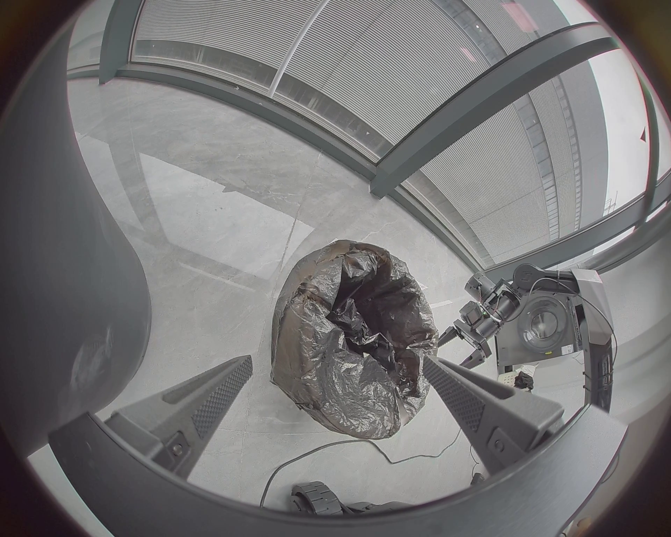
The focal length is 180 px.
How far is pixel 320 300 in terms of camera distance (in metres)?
0.172

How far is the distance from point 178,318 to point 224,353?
0.369 feet

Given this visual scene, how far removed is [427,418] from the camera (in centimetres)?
51.6

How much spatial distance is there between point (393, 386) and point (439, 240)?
107.9 cm

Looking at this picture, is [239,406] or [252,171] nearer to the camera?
[239,406]

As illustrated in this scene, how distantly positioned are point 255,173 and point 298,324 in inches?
19.36

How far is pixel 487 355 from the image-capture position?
269 millimetres

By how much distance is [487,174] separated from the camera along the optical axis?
2.274 feet

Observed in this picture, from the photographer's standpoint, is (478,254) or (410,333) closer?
(410,333)

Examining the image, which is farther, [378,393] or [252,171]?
[252,171]

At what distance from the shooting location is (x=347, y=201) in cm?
64.8

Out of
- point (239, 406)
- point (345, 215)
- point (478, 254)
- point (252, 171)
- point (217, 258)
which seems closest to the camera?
point (239, 406)

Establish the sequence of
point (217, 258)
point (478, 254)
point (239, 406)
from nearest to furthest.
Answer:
point (239, 406) → point (217, 258) → point (478, 254)

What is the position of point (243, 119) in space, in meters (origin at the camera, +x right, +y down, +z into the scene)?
(-0.341, -0.550, 0.500)

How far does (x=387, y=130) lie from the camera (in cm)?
65.8

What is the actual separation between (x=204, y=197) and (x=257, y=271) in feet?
0.748

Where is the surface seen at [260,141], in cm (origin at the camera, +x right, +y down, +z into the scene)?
(-25.9, -43.7, 51.1)

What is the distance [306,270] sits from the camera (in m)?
0.201

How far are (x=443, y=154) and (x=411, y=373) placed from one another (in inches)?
35.85

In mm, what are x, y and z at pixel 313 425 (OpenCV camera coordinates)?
(-51, 355, 328)

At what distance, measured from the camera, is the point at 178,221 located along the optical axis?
1.025 feet

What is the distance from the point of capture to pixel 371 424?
0.520 ft

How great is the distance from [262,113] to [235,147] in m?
0.258
